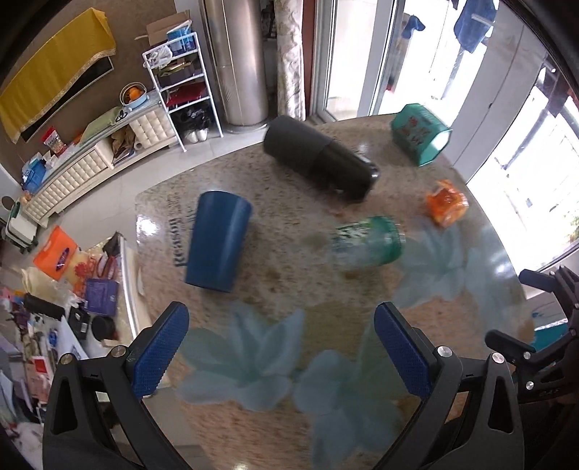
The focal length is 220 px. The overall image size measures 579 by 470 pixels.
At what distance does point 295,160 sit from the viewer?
314 mm

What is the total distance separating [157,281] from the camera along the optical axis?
290mm

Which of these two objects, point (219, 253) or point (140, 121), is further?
point (140, 121)

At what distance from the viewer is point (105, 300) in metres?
0.518

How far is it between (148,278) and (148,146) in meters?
1.584

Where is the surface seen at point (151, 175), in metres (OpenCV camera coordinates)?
(-0.998, -0.484, 1.383)

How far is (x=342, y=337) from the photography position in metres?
0.256

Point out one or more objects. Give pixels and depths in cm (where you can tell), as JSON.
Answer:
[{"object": "teal box", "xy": [419, 133], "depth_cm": 31.4}, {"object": "cluttered floor", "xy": [54, 289]}, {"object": "blue cup", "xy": [216, 241], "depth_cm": 25.3}, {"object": "black flask", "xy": [320, 157], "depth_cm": 29.3}, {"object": "glass table", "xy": [275, 292]}, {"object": "orange jar", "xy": [446, 202], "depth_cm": 27.6}]

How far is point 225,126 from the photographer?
4.902 feet

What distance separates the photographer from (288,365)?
24.5 centimetres

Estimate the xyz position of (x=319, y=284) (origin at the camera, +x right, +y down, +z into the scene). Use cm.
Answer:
(4.5, 5.8, 28.6)

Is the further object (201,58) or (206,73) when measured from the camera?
(206,73)

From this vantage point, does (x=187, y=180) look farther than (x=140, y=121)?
No

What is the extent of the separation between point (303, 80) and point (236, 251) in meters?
1.443

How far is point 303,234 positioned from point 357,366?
7.77 inches

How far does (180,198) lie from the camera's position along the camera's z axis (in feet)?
1.150

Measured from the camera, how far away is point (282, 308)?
275 millimetres

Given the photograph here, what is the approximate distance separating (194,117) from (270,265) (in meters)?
1.514
